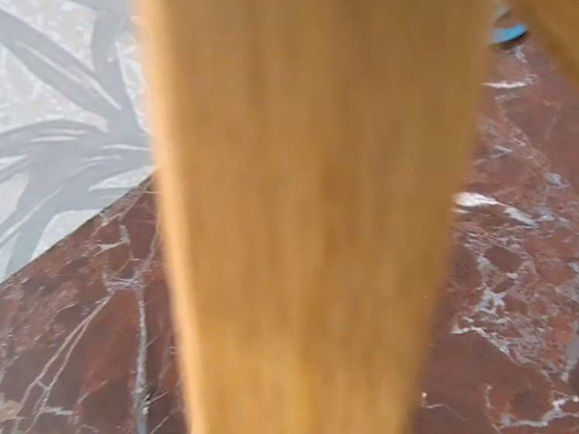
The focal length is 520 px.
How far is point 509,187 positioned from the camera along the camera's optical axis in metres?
0.314

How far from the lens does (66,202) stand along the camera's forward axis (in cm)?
51.8

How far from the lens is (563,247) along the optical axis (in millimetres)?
277

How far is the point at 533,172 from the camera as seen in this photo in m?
0.316

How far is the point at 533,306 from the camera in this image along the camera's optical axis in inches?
10.28

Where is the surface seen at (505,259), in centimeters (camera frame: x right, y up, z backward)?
(11.7, -2.2, -28.4)

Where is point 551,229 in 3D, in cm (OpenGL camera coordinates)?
(14.2, -0.7, -28.5)

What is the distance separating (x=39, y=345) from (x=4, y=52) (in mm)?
233

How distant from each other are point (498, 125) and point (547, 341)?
0.505ft

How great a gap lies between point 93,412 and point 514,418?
0.240m

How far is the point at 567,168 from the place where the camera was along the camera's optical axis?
308 millimetres

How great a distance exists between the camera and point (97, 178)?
1.715ft

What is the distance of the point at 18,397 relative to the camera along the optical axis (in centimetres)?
35.2

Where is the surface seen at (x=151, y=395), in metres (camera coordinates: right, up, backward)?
(-0.084, -0.101, -0.312)

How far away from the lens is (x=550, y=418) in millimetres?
227
